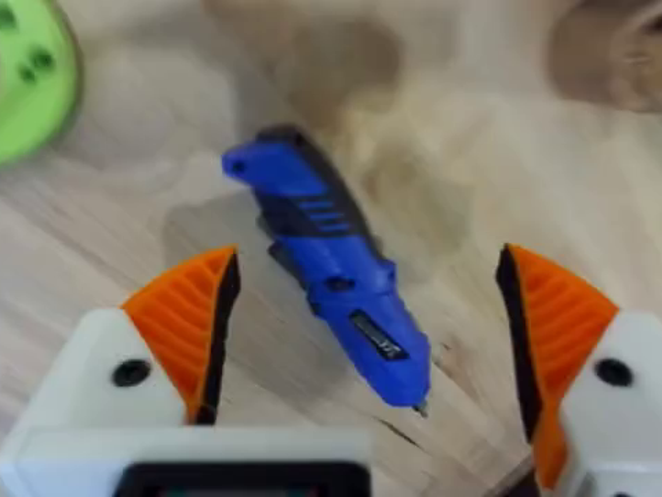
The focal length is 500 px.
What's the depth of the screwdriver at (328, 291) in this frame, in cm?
It's about 28.4 centimeters away.
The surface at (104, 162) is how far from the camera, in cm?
Approximately 26.3 centimeters.
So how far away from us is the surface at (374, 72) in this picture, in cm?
About 27.8 centimeters.
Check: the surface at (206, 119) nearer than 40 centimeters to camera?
yes
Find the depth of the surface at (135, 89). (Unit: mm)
Depth: 253 millimeters.
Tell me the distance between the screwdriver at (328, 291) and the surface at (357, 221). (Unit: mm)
43 millimeters or so.
